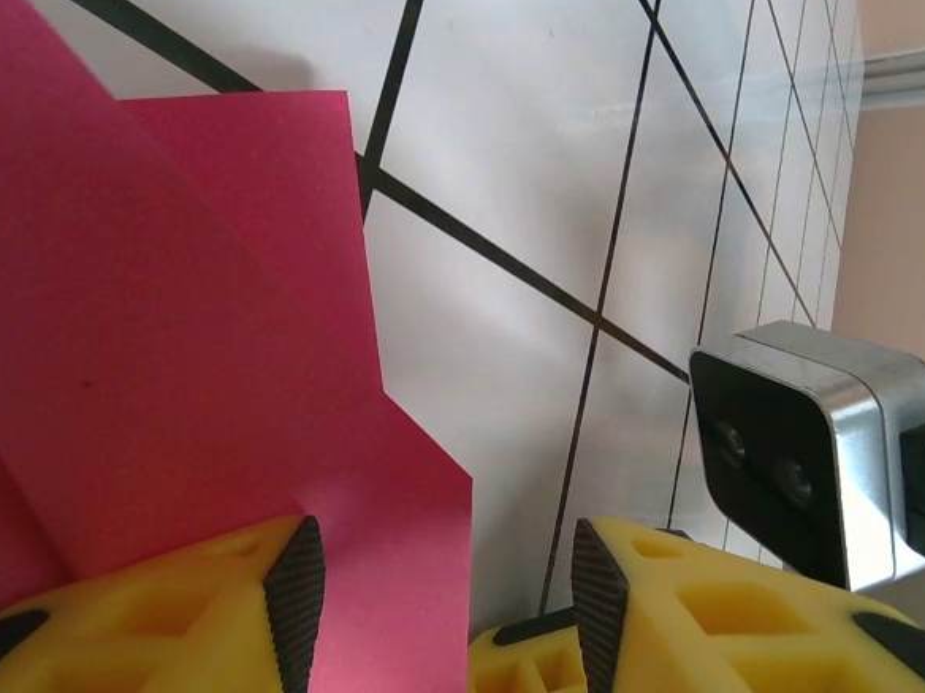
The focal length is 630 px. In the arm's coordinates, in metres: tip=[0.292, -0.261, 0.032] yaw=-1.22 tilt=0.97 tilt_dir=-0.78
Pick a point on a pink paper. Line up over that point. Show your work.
Pink paper: at (163, 399)
Going straight down, the gripper lands at: (394, 526)
Error right in the picture: about -0.032 m
Error up in the picture: about 0.026 m
Picture right, in the arm's axes = (cos(yaw), sin(yaw)) = (cos(-1.22), sin(-1.22)) = (0.344, -0.939)
Picture up, in the arm's axes = (-sin(yaw), cos(yaw)) = (0.939, 0.344)
Move = error right * picture right + error up * picture up = -0.032 * (0.344, -0.939) + 0.026 * (0.939, 0.344) = (0.013, 0.039) m
Target = tip + move = (0.292, -0.261) + (0.013, 0.039) = (0.305, -0.222) m
Distance to move = sqrt(0.013^2 + 0.039^2) = 0.041 m
Lined up already (within 0.02 m)? 0.041 >= 0.02, so no
